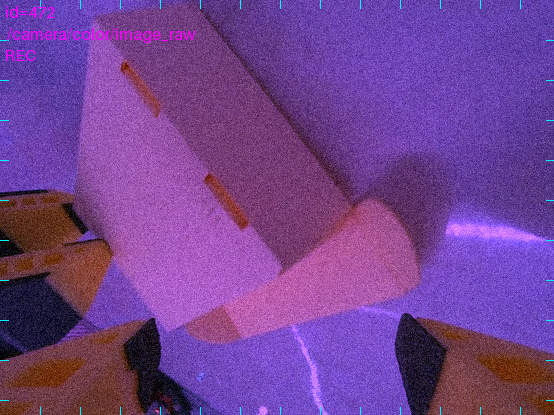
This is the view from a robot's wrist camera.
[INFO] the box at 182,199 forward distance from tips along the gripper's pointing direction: 45 mm
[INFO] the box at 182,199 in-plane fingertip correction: 35 mm left and 21 mm up
